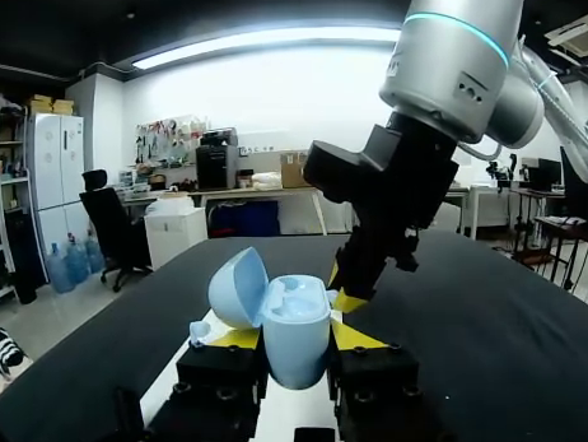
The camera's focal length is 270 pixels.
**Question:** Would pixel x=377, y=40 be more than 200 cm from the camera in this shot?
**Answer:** yes

